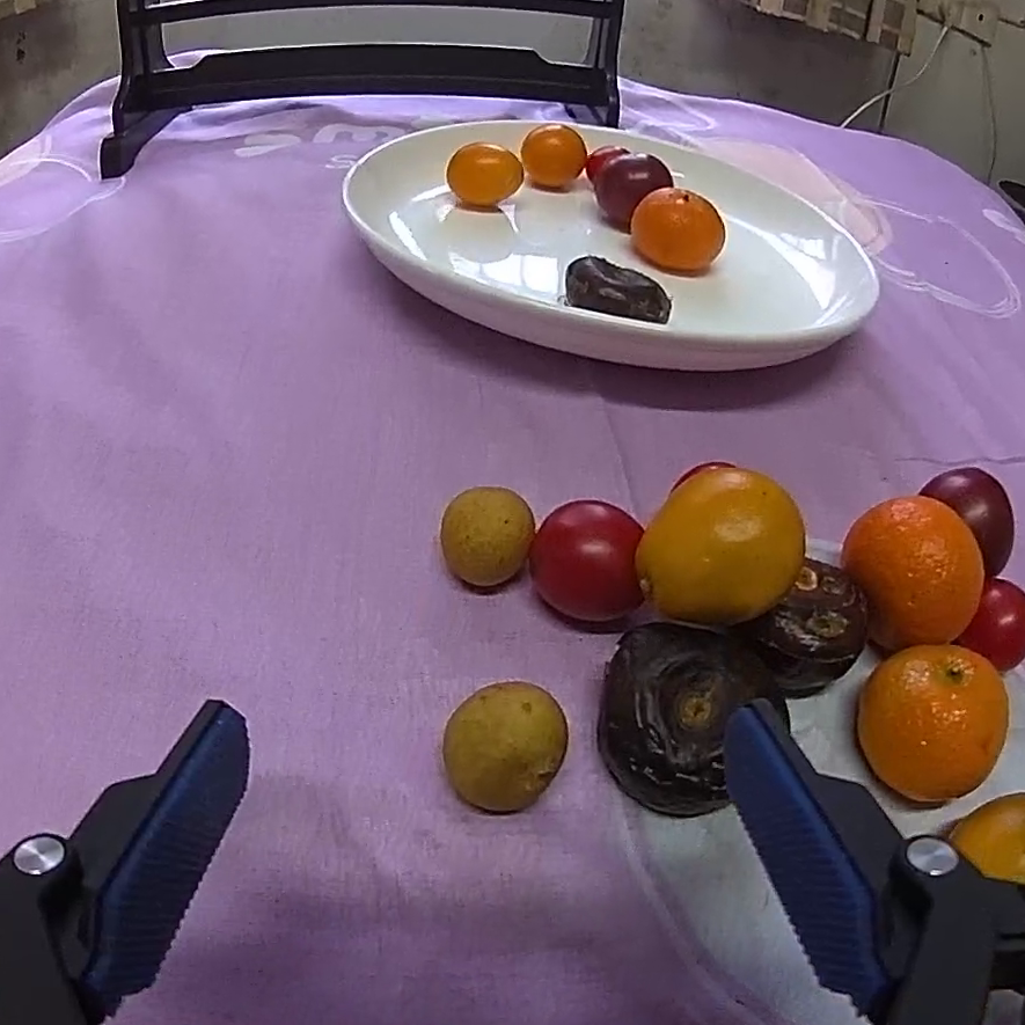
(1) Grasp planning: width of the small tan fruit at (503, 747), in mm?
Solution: Maybe 26 mm.
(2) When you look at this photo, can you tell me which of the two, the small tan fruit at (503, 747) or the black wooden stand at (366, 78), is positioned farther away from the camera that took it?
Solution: I'd go with the black wooden stand.
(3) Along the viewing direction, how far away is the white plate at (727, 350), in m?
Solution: 0.23 m from the camera.
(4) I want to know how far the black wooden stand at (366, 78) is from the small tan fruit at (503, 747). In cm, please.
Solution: Estimated: 48 cm.
